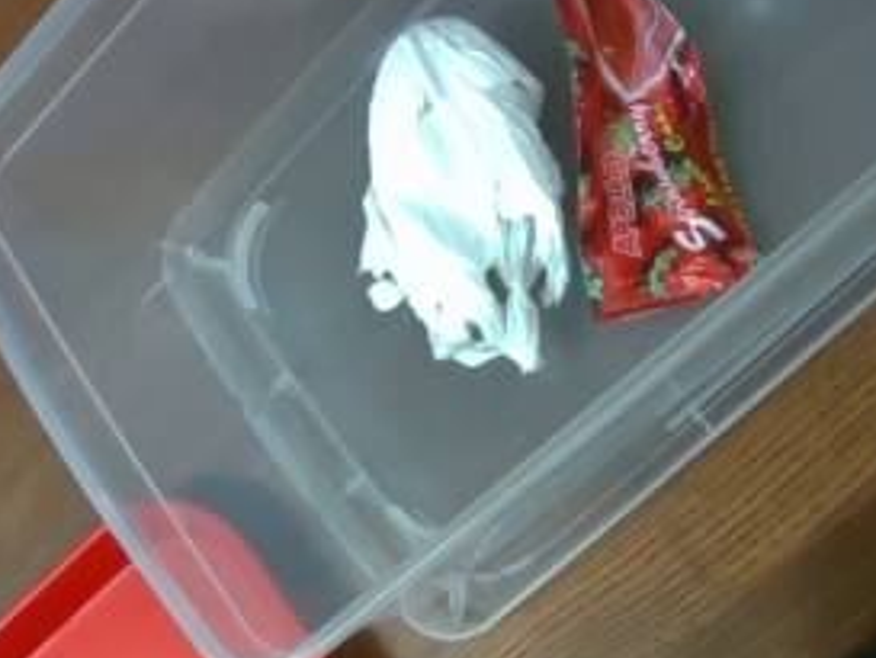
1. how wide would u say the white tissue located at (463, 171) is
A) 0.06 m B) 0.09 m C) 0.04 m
A) 0.06 m
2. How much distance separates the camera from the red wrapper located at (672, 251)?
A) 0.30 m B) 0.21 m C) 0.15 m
A) 0.30 m
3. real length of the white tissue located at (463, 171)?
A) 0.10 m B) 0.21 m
A) 0.10 m
